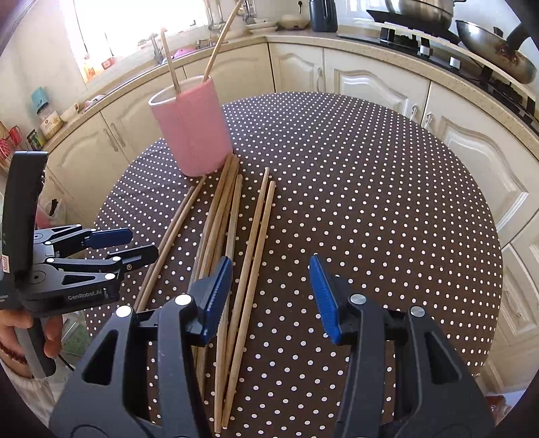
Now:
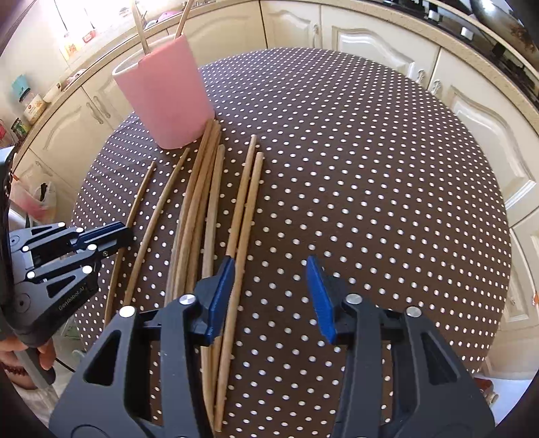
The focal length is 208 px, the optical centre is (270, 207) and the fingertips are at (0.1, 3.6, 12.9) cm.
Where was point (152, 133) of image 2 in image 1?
[176, 162]
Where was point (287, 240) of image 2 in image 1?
[295, 249]
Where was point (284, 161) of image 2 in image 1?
[293, 189]
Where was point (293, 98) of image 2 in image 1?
[300, 137]
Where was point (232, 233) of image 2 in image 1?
[249, 244]
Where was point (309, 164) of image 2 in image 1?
[313, 191]
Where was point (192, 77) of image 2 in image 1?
[217, 115]
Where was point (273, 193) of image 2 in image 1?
[283, 214]
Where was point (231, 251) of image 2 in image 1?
[248, 259]
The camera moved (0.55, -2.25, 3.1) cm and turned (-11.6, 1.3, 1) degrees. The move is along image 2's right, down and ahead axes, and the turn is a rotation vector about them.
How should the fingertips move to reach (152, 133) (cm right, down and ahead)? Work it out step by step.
Match in image 1: (176, 162)
Lens distortion: too large to triangulate
Estimated depth ≈ 17.8 cm
Right of the camera ≈ -12.0 cm
Down from the camera ≈ -7.5 cm
Offset = (right, down, depth) - fingertips = (-12.0, -7.5, 17.8) - (0.1, 3.6, 12.9) = (-12.1, -11.1, 4.9) cm
Between the fingers? no
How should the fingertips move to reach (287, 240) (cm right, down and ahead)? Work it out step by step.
Match in image 1: (295, 249)
Lens distortion: small
Corrected for the turn = (295, 249) rotated by (11.6, -1.3, -1) degrees = (290, 206)
Shift in y = 206 - 240 = -34 px
Pixels from centre = 206 - 207 = -1 px
Depth = (focal length * move down - pixels from centre * move ahead) / shift = (208 * (-2.25) - (-1) * 3.1) / (-34) = (-468 - (-3.1)) / (-34) = -464.9 / (-34) = 13.7 cm
Right of the camera = (x - centre x) * depth / focal length = (287 - 270) * 13.7 / 208 = 1.1 cm
Down from the camera = (y - centre y) * depth / focal length = (240 - 207) * 13.7 / 208 = 2.2 cm
Offset = (right, down, depth) - fingertips = (1.1, 2.2, 13.7) - (0.1, 3.6, 12.9) = (1.0, -1.4, 0.8) cm
Between the fingers? maybe
